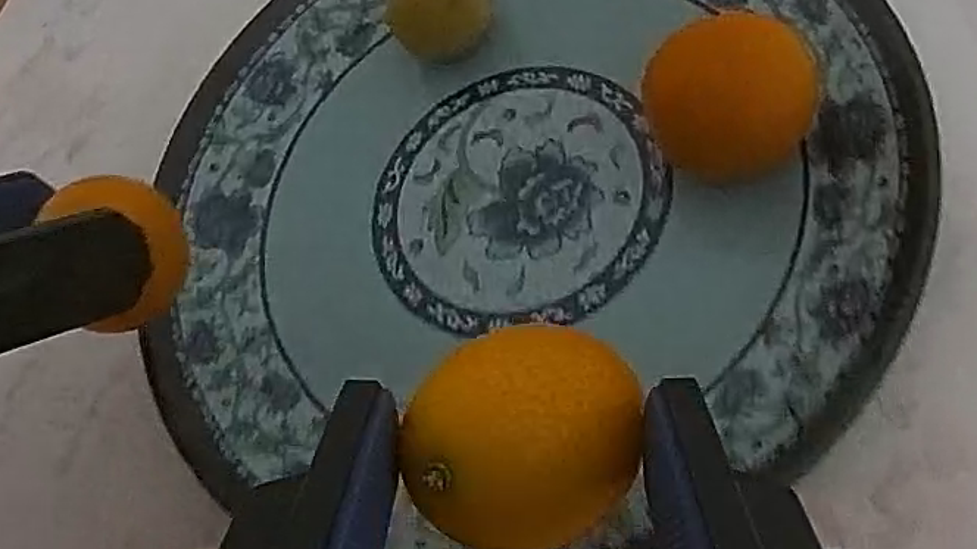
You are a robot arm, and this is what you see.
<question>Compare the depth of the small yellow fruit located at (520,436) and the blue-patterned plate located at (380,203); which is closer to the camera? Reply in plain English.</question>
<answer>In the comparison between the small yellow fruit located at (520,436) and the blue-patterned plate located at (380,203), the closer to the camera is the small yellow fruit.</answer>
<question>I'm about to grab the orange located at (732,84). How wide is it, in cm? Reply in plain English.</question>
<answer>Measured across, the orange located at (732,84) comes to 3 centimetres.</answer>
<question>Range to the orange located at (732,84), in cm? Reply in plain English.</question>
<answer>The camera sees the orange located at (732,84) at a depth of 16 centimetres.</answer>
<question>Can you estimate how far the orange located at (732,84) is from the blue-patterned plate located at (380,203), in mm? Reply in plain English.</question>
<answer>The distance of the blue-patterned plate located at (380,203) from the orange located at (732,84) is about 86 millimetres.</answer>
